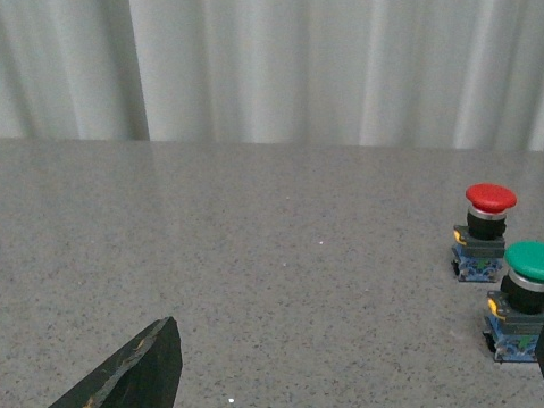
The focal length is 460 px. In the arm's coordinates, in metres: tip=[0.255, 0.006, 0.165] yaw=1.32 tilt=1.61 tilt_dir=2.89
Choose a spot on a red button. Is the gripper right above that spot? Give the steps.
Red button: at (485, 232)
Spot straight below the gripper: below the image
Gap right in the image ≈ 0.131 m
Gap up in the image ≈ 0.236 m
Image right, in the arm's axes = (cos(yaw), sin(yaw)) = (cos(1.32), sin(1.32)) = (0.248, 0.969)
Image up, in the arm's axes = (-sin(yaw), cos(yaw)) = (-0.969, 0.248)
Move = gap right × image right + gap up × image up = 0.131 × (0.248, 0.969) + 0.236 × (-0.969, 0.248) = (-0.196, 0.185) m
Target = tip + move = (0.255, 0.006) + (-0.196, 0.185) = (0.059, 0.191) m
Distance to move = √((-0.196)² + 0.185²) = 0.270 m
Lined up (within 0.02 m)? 0.270 ≥ 0.02, so no
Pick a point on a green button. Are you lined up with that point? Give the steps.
Green button: at (527, 306)
Spot straight below the gripper: below the image
Gap right in the image ≈ 0.125 m
Gap up in the image ≈ 0.144 m
Image right, in the arm's axes = (cos(yaw), sin(yaw)) = (cos(1.32), sin(1.32)) = (0.248, 0.969)
Image up, in the arm's axes = (-sin(yaw), cos(yaw)) = (-0.969, 0.248)
Move = gap right × image right + gap up × image up = 0.125 × (0.248, 0.969) + 0.144 × (-0.969, 0.248) = (-0.109, 0.157) m
Target = tip + move = (0.255, 0.006) + (-0.109, 0.157) = (0.146, 0.163) m
Distance to move = √((-0.109)² + 0.157²) = 0.191 m
Lined up (within 0.02 m)? 0.191 ≥ 0.02, so no
